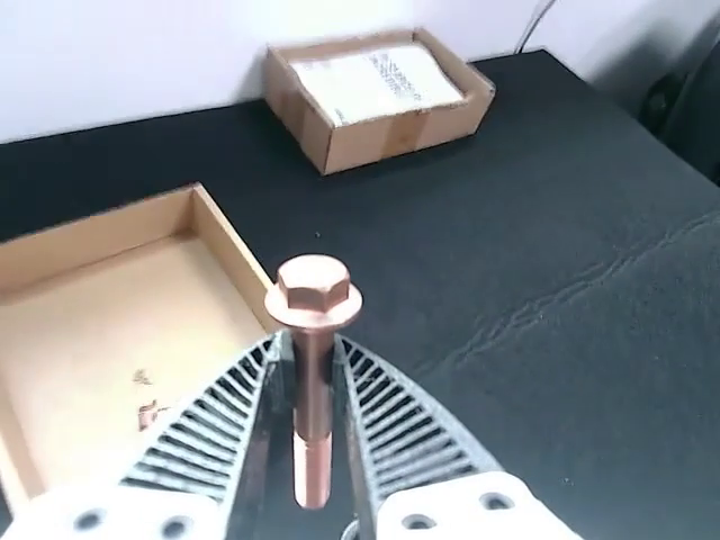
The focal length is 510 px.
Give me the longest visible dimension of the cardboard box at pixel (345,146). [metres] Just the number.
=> 0.216
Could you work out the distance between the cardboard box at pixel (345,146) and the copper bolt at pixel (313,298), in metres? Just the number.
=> 0.354
